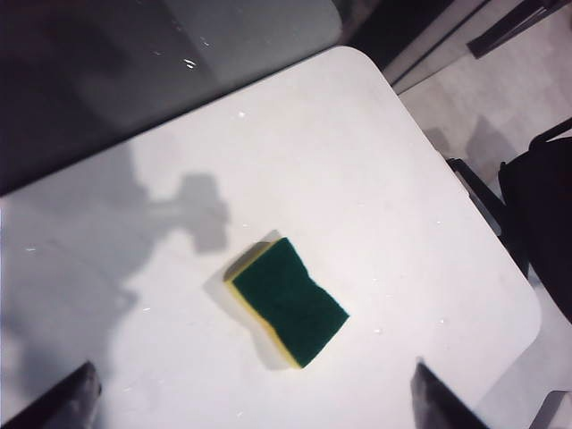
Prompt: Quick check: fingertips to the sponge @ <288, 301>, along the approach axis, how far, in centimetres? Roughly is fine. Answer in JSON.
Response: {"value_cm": 23}

